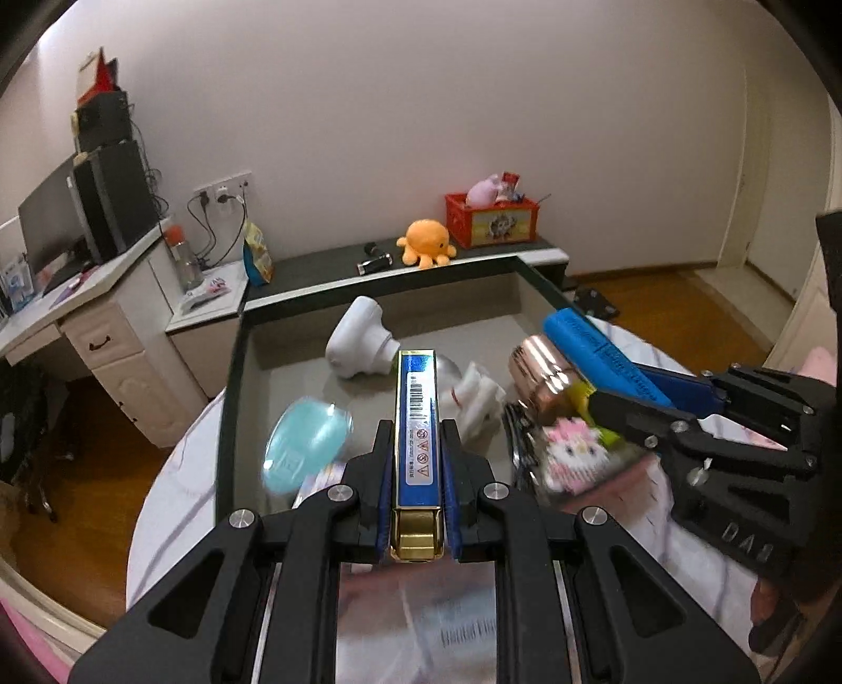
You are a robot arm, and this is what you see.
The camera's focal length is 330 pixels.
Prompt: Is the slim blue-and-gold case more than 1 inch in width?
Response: no

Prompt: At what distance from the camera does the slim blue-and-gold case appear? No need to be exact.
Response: 4 inches

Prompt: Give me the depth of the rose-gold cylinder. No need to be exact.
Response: 8 inches

